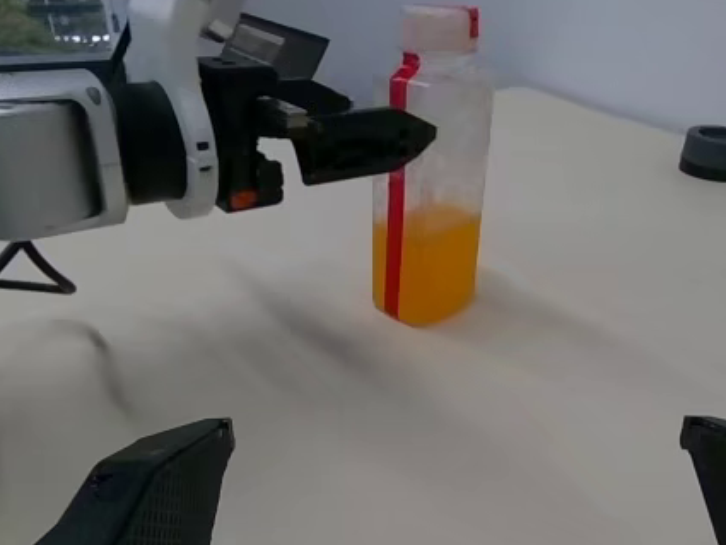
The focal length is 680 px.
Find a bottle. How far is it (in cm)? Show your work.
Location: (424, 168)
Edge pixels: (415, 325), (446, 7)
Size in pixels = √((446 - 415)² + (325 - 7)²) = 320 px
Real size ≈ 16.5 cm
Distance = focal length · real size / size in pixels = 680 · 16.5 / 320 = 35.1 cm
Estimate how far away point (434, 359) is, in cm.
36.9
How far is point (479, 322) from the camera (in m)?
0.404
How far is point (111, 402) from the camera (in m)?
0.330
